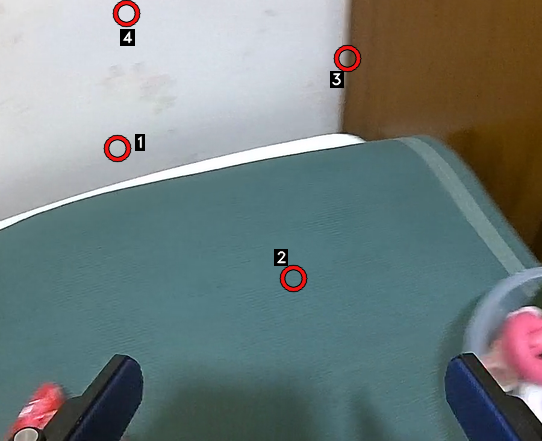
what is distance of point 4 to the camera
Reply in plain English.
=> Relative to the camera, point 4 sits at a depth of 41.5 cm.
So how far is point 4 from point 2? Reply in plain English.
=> The vector from point 4 to point 2 has a length of 41.4 cm.
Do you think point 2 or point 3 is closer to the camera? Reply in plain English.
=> When point 2 and point 3 are compared by distance to the camera, the closer is point 2.
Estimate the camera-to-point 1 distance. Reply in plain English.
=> The camera sees point 1 at a depth of 52.1 cm.
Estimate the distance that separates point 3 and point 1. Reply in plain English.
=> The distance separating point 3 and point 1 is roughly 38.7 cm.
